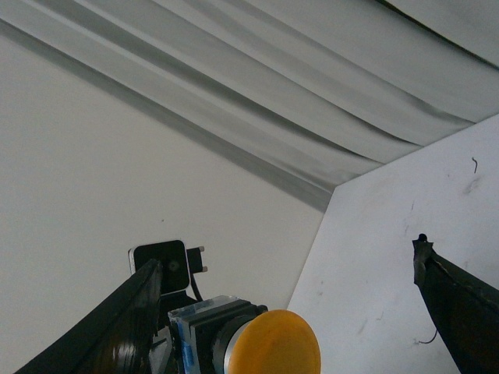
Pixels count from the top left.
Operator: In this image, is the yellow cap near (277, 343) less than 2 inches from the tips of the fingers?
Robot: Yep
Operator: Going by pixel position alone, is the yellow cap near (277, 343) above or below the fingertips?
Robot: Below
